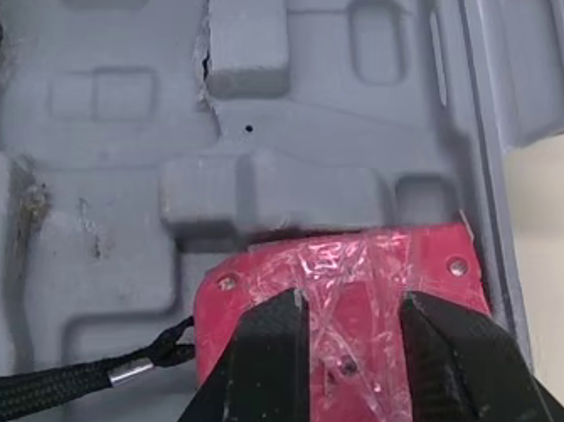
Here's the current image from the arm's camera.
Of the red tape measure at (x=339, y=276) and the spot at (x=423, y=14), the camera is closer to the red tape measure at (x=339, y=276).
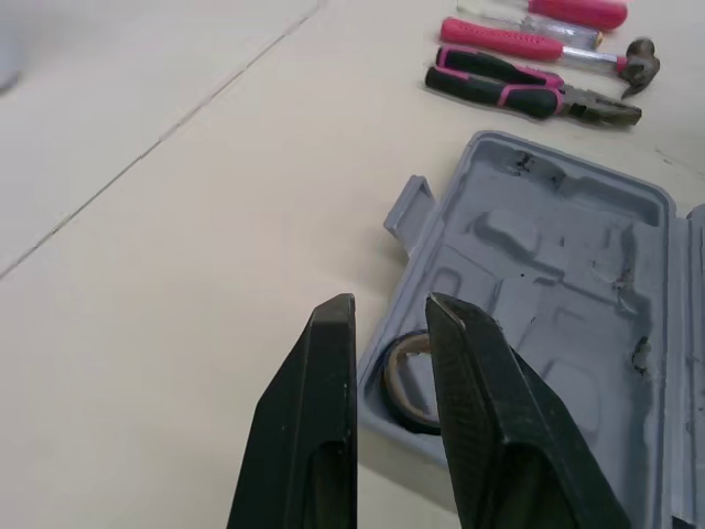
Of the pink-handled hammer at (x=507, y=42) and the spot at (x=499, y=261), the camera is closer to the spot at (x=499, y=261).
